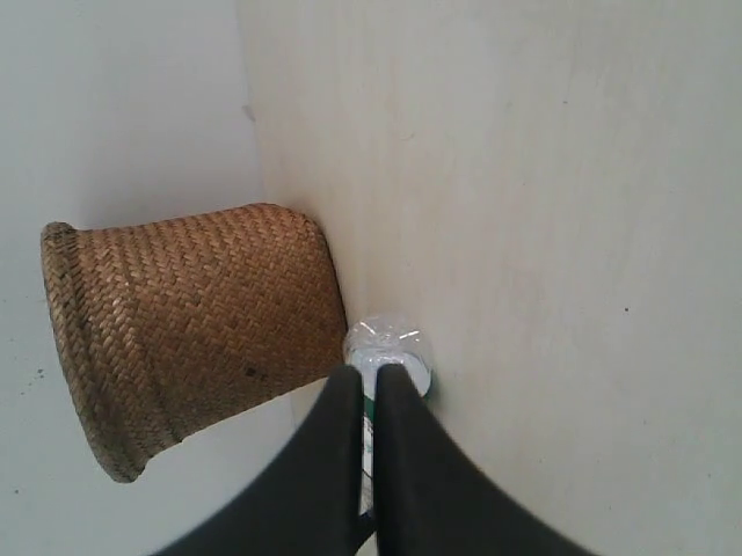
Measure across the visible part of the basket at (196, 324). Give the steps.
Actual size ≈ 23.9 cm
Edges: (59, 360), (340, 293)
Size in pixels = √((340 − 59)² + (360 − 293)²) = 289 px
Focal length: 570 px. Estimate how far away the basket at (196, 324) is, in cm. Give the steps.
Depth = focal length × actual size ÷ size in pixels = 570 × 23.9 ÷ 289 = 47.1 cm
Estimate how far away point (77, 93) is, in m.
0.56
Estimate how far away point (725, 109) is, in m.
0.17
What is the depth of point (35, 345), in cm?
67.7
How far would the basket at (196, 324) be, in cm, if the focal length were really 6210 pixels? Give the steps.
Depth = focal length × actual size ÷ size in pixels = 6210 × 23.9 ÷ 289 = 513.6 cm
